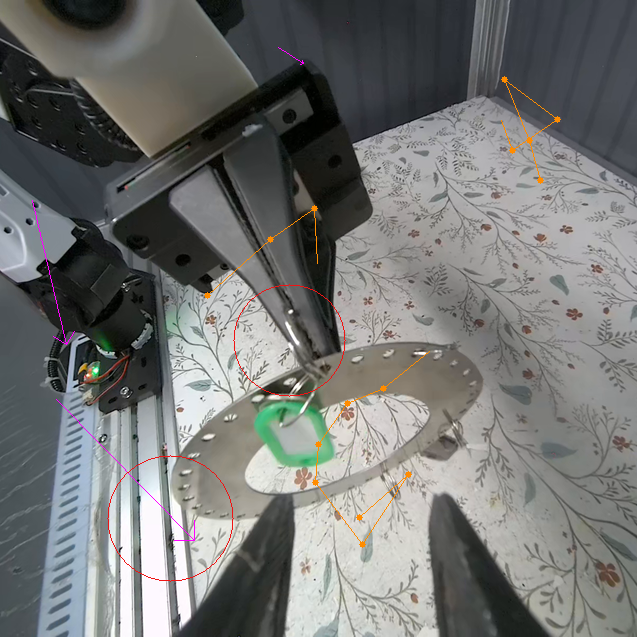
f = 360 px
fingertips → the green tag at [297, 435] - 1.3 inches.
